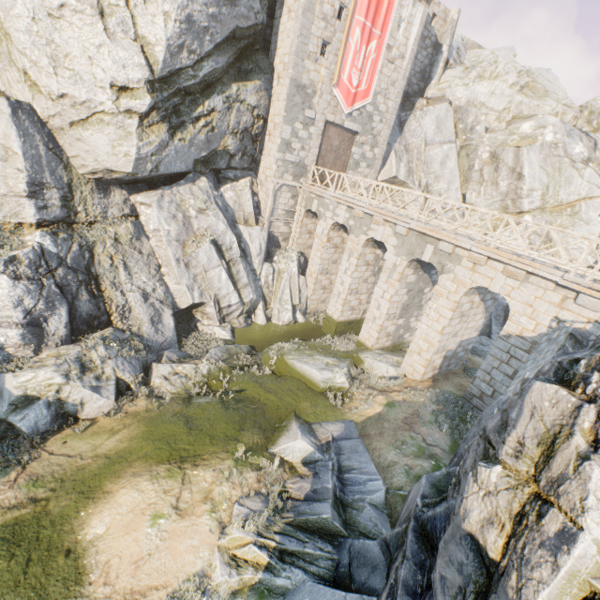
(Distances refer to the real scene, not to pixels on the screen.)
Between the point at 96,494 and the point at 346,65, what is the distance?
76.1 ft

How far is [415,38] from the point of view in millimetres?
19672

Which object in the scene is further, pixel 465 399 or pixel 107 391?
pixel 465 399

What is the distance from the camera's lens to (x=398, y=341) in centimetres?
1767

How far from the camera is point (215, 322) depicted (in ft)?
56.1

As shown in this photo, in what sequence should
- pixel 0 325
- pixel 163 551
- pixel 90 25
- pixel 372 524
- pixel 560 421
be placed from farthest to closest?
pixel 90 25, pixel 0 325, pixel 372 524, pixel 163 551, pixel 560 421

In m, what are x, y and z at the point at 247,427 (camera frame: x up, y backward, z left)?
(-4.33, -10.23, 1.78)

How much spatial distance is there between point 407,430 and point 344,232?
12531mm

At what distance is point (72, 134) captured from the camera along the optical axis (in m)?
13.4

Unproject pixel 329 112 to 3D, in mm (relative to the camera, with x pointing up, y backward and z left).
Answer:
(11787, -18906, -1861)

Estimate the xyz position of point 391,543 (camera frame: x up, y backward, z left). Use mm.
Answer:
(-5119, -6312, -1923)

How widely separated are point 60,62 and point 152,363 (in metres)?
13.0

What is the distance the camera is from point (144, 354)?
1342cm

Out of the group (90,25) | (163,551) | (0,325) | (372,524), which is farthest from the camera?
(90,25)

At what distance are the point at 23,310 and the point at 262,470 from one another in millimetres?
10310

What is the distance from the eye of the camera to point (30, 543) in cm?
720

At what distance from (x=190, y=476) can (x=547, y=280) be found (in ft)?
41.8

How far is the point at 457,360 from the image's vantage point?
51.5 ft

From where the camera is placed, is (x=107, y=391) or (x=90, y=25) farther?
(x=90, y=25)

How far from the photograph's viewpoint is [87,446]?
31.6ft

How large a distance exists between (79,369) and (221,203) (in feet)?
36.6

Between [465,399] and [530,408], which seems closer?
[530,408]

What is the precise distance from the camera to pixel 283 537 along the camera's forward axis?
7.37m
